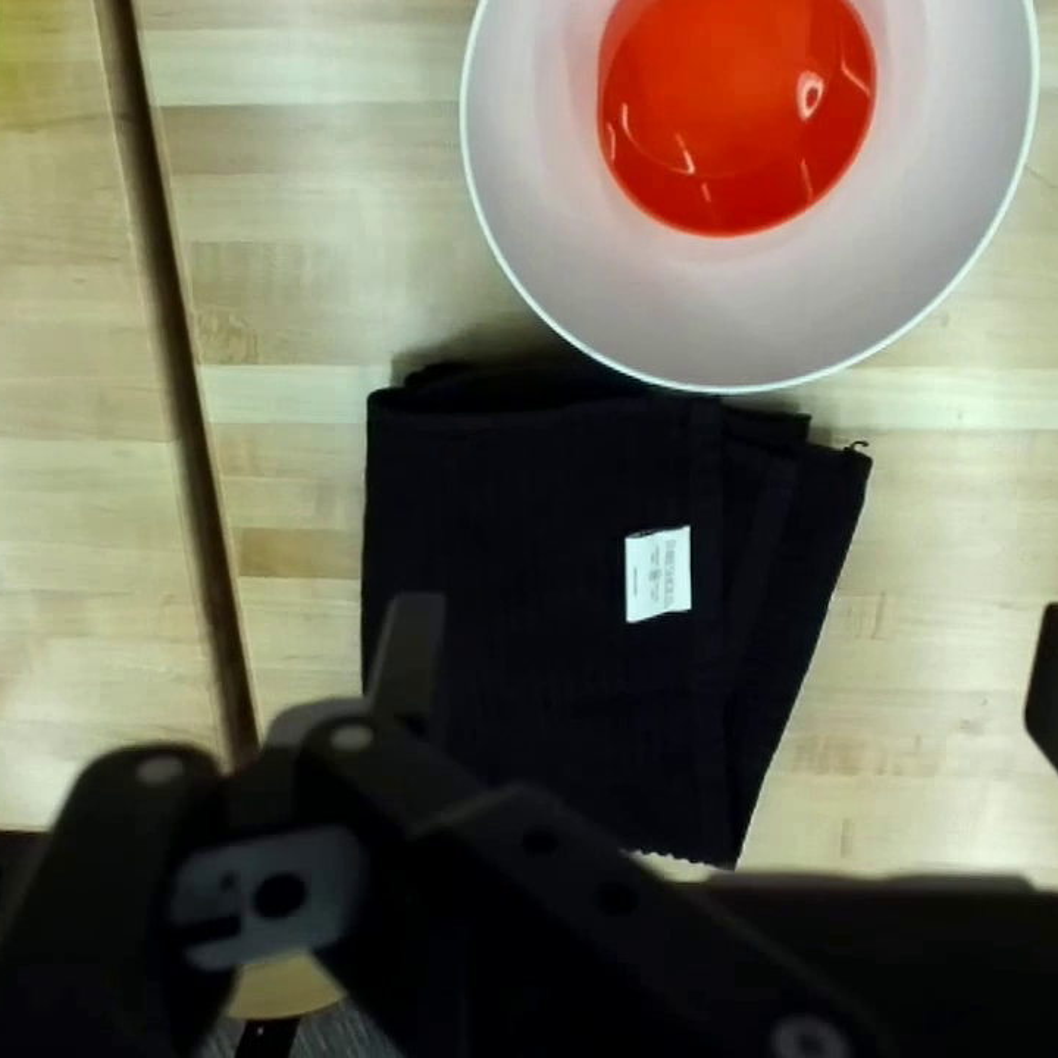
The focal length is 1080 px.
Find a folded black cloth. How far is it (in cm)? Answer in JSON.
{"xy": [516, 587], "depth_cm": 44.7}
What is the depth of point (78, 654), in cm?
53.7
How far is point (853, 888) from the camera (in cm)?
9.7
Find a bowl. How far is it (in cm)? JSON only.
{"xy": [666, 318], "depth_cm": 39.9}
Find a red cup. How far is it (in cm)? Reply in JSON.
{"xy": [732, 109], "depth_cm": 36.8}
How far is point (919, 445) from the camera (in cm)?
45.2
